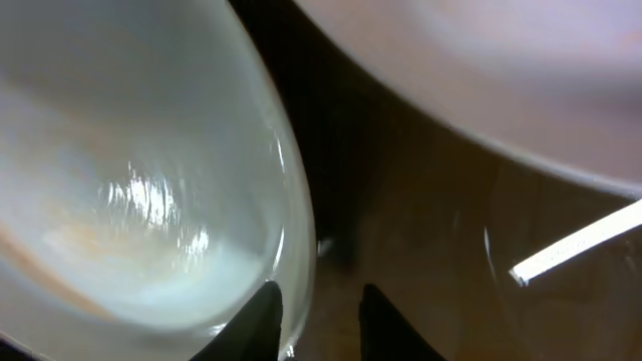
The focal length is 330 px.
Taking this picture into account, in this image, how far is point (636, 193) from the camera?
7.6cm

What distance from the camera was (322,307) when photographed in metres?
0.12

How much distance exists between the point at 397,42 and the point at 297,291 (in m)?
0.08

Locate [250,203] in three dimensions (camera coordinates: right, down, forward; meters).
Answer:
(-0.021, 0.008, 0.103)

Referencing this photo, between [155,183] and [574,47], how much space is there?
0.395ft

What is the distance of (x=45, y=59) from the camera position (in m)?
0.10

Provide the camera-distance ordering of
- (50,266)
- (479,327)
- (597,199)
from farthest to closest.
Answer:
(50,266)
(479,327)
(597,199)

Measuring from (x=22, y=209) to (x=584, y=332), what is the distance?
0.659 feet

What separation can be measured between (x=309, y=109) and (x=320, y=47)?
0.02 metres

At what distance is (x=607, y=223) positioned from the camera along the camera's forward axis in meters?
0.08

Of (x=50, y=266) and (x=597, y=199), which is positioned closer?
(x=597, y=199)

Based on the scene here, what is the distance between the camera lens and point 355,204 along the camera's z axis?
0.315ft

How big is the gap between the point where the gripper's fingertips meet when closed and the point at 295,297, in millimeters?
19

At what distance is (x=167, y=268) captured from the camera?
0.12 m

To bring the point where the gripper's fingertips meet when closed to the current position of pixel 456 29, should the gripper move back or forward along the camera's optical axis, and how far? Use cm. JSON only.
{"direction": "back", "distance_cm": 2.4}

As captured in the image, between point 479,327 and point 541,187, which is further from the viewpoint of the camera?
point 479,327

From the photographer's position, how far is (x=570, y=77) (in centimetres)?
6.9

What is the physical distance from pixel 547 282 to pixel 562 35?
67 millimetres

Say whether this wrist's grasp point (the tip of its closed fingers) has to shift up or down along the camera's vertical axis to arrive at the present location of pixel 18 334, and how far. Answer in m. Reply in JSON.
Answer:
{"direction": "down", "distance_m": 0.033}

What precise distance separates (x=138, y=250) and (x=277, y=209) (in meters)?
0.06

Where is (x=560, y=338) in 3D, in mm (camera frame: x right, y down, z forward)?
(75, 49, 100)

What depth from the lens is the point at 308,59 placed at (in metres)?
0.08

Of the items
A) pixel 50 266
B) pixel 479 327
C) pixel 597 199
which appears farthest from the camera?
pixel 50 266

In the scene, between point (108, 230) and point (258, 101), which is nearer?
point (258, 101)

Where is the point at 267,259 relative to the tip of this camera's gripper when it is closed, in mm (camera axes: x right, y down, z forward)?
(-17, -8, 13)

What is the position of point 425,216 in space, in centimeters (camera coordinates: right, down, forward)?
(3.0, 1.0, 9.2)

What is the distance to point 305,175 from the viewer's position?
0.10 m
